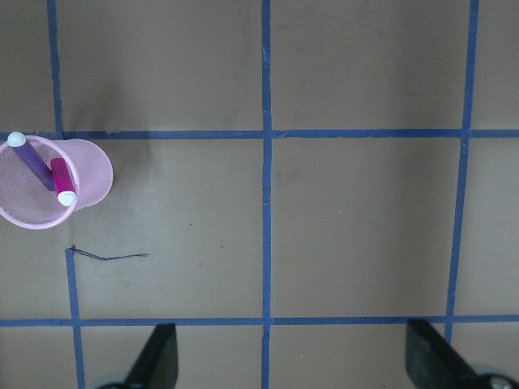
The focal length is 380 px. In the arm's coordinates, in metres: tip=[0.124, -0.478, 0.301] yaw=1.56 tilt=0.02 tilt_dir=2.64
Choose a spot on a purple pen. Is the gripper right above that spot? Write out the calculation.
Purple pen: at (22, 147)
Spot straight below the gripper: (269, 216)
Offset right in the image: about -0.225 m
Offset up in the image: about 0.088 m
Image right, in the arm's axes = (cos(yaw), sin(yaw)) = (cos(1.56), sin(1.56)) = (0.011, 1.000)
Image up, in the arm's axes = (-sin(yaw), cos(yaw)) = (-1.000, 0.011)
Move = offset right * image right + offset up * image up = -0.225 * (0.011, 1.000) + 0.088 * (-1.000, 0.011) = (-0.090, -0.224) m
Goal = tip + move = (0.124, -0.478) + (-0.090, -0.224) = (0.034, -0.702) m
Distance to move = sqrt((-0.090)^2 + (-0.224)^2) = 0.241 m
Lined up (within 0.02 m)? 0.241 >= 0.02, so no
